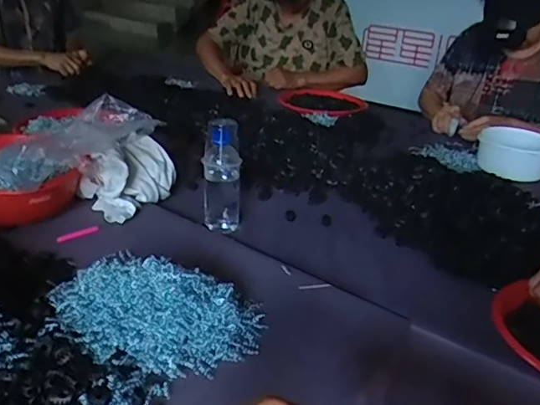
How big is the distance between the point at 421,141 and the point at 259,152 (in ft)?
1.606

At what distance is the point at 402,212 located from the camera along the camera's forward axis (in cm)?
91.4

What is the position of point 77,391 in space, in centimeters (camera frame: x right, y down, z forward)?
(-18.8, 18.4, 49.0)

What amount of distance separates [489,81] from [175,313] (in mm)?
1183

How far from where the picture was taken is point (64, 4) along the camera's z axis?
6.501ft

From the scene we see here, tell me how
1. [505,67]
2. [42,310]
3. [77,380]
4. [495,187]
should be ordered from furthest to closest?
[505,67] → [495,187] → [42,310] → [77,380]

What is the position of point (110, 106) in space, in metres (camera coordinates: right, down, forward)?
(-0.267, -0.160, 0.838)

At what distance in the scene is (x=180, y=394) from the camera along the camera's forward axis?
1.716ft

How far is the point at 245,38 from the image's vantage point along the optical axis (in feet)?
6.172

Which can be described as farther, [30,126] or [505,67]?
[505,67]

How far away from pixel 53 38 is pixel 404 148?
138.1cm

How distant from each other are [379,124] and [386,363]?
0.825 meters

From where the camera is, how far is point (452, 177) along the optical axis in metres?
1.049

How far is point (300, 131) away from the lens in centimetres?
116.7

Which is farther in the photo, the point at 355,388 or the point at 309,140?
the point at 309,140

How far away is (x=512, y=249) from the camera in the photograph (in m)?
0.831

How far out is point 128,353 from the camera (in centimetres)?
53.8

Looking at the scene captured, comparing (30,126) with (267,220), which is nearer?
(267,220)

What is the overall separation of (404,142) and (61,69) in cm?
118.6

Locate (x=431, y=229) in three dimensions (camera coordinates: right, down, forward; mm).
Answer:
(276, 46, 863)

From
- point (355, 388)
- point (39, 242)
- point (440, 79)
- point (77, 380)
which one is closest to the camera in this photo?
point (77, 380)

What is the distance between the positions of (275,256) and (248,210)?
18.1cm

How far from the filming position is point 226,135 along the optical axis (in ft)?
2.616
